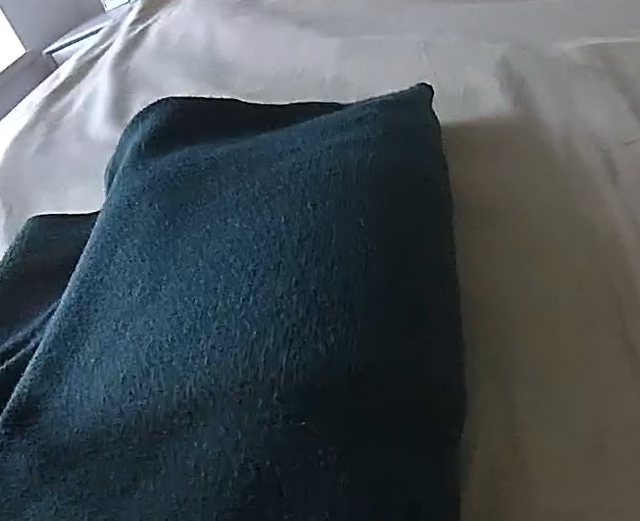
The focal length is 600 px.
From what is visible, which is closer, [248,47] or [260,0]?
[248,47]

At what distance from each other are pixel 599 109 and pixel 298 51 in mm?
323

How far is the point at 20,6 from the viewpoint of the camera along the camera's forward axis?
70.30 inches

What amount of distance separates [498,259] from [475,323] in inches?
1.62

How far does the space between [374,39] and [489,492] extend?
0.468 meters

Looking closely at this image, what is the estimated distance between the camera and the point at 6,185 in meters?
0.560

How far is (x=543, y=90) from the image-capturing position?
393 mm

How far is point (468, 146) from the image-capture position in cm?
36.0

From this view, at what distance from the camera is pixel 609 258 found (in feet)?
0.852

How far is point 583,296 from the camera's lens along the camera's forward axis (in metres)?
0.246

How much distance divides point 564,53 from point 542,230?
8.91 inches

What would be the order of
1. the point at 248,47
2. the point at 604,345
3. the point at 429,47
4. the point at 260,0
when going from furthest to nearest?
the point at 260,0 → the point at 248,47 → the point at 429,47 → the point at 604,345

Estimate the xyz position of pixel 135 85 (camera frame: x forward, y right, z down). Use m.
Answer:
(0.688, -0.209, -0.215)

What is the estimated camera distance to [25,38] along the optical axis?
70.93 inches

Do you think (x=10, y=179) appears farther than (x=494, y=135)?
Yes

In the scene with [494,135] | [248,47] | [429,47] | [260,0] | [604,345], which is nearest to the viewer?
[604,345]

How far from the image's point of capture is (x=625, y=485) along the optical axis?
178mm

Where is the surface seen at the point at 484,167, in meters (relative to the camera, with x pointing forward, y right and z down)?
(0.339, 0.093, -0.055)

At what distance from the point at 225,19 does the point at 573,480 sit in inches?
30.53

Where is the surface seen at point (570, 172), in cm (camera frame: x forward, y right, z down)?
(31.5, 13.7, -5.3)

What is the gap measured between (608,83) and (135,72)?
566 millimetres

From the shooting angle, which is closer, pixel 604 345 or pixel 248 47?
pixel 604 345

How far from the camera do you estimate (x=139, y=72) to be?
73.4 cm
